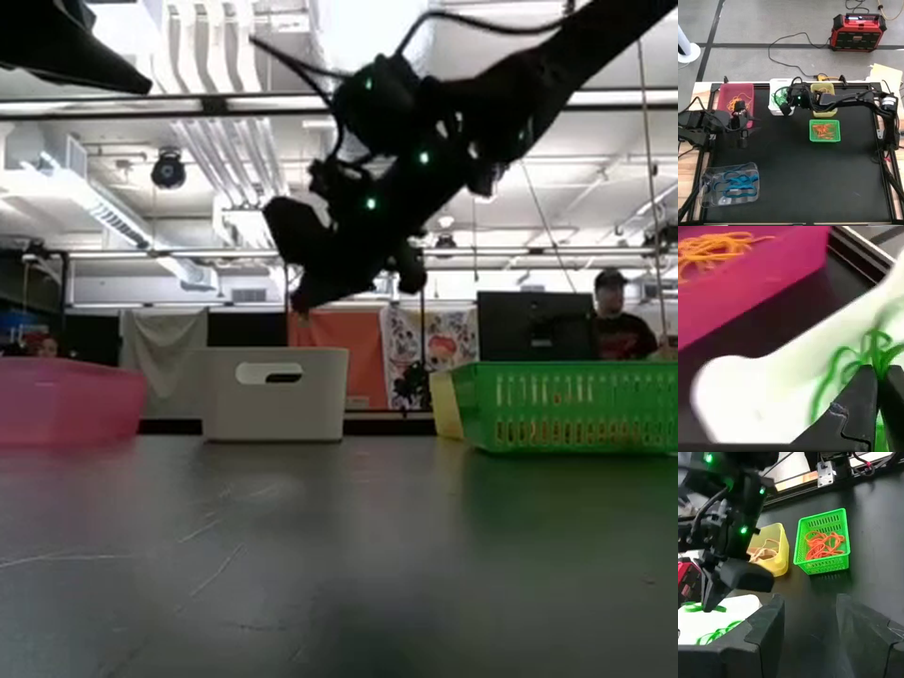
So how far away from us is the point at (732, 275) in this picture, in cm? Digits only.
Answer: 27.2
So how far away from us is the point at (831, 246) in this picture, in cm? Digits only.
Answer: 34.7
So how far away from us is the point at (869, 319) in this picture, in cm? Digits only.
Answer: 23.3
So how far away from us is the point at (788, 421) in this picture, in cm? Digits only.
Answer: 22.5
